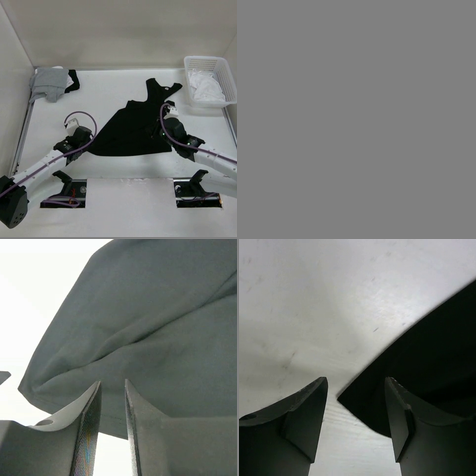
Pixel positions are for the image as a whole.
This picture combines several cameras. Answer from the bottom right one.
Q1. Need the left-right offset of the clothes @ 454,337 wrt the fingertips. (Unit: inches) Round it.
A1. Close to 4 in to the right.

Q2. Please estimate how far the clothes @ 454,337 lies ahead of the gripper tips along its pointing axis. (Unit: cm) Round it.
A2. 6 cm or so.

